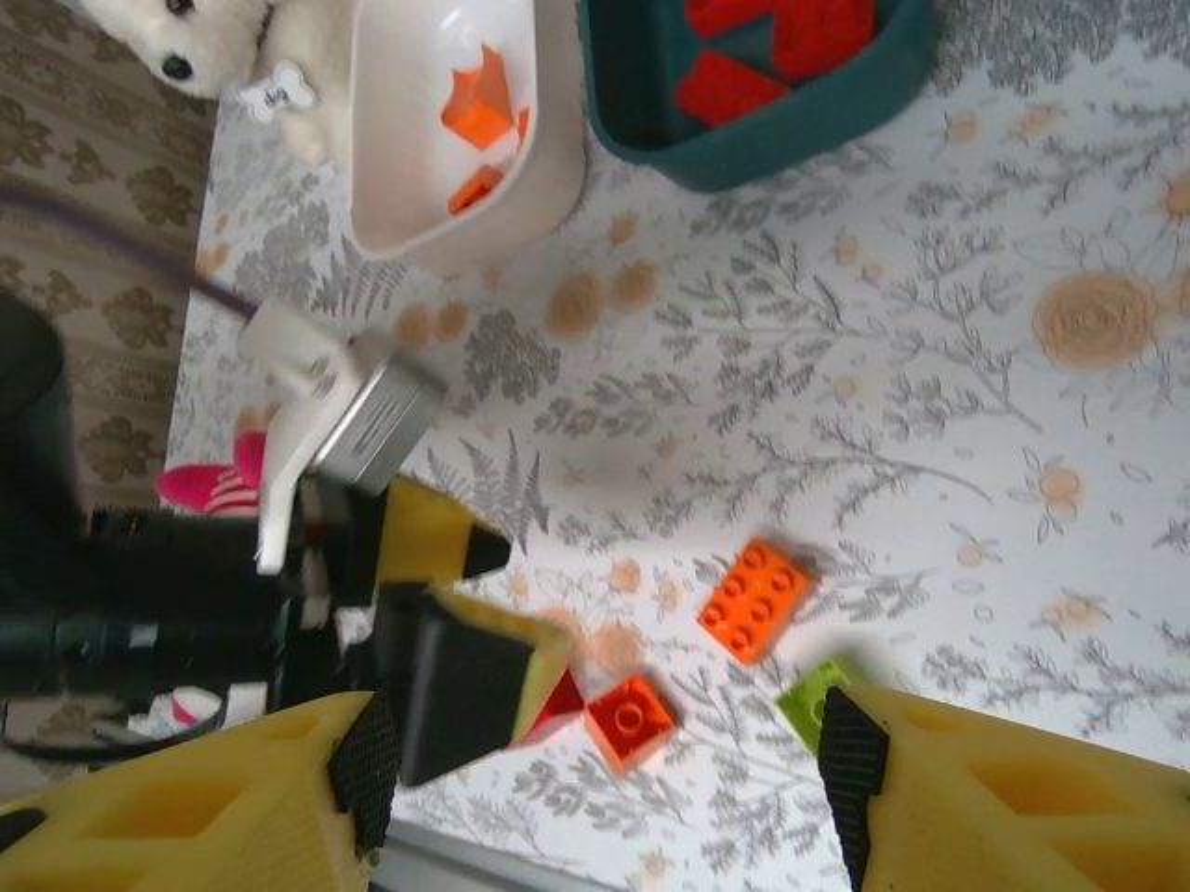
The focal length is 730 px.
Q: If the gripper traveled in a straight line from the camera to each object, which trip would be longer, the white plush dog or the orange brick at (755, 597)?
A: the white plush dog
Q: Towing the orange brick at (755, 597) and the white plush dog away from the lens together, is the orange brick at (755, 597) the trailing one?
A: yes
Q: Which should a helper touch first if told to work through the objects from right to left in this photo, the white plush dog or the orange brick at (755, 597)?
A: the orange brick
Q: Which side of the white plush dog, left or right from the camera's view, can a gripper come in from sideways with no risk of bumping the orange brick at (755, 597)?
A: left
